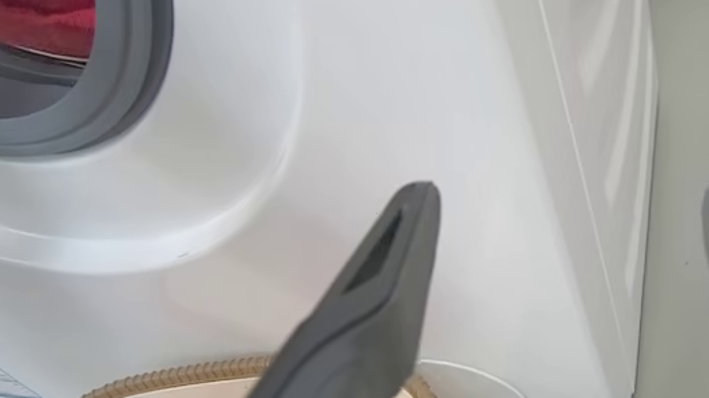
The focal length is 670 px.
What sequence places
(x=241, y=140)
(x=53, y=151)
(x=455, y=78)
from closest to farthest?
(x=455, y=78)
(x=241, y=140)
(x=53, y=151)

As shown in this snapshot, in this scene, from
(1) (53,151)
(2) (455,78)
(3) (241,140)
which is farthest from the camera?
(1) (53,151)

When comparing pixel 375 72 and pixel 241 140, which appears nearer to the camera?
pixel 375 72

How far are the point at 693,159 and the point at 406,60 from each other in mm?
487

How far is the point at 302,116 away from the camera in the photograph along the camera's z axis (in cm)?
30.6

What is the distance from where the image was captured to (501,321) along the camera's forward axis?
1.202 feet

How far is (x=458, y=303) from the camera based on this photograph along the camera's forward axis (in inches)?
14.38

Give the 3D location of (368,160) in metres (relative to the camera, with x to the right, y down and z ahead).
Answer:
(0.007, -0.017, 0.311)

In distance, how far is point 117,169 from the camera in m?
0.414

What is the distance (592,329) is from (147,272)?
0.264 m

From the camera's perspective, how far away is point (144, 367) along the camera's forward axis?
1.866 ft

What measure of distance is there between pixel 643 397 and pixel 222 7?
397 millimetres

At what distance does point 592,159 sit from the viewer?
0.368 metres

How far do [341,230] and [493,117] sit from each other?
11.8 cm

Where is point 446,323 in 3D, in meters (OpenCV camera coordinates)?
(0.051, 0.070, 0.382)

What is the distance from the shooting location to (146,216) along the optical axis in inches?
16.92

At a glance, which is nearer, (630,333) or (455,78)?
(455,78)

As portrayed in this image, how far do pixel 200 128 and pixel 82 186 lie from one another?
0.372 feet

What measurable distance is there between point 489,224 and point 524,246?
2.1cm

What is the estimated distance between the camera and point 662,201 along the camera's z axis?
605mm

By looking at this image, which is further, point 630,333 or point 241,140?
point 630,333

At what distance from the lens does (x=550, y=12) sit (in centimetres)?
29.7

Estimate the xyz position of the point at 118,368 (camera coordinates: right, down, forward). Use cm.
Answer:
(-16.9, 12.7, 58.4)
